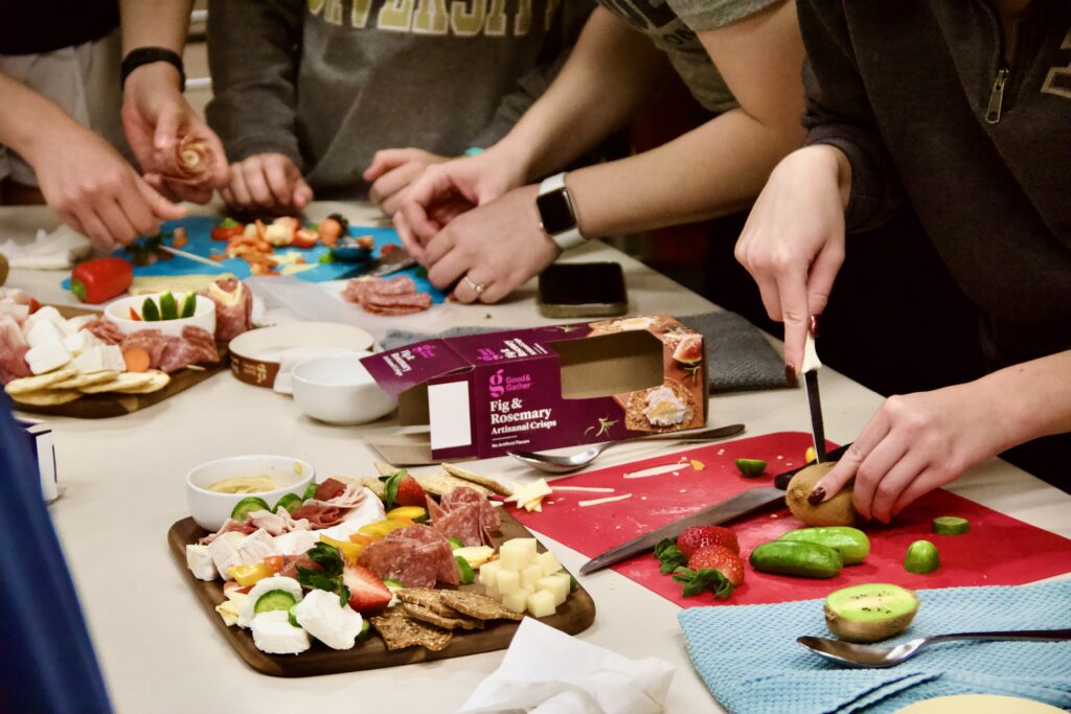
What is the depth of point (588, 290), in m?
2.491
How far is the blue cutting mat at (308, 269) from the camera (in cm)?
259.6
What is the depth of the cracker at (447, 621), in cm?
188.4
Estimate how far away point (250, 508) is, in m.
1.981
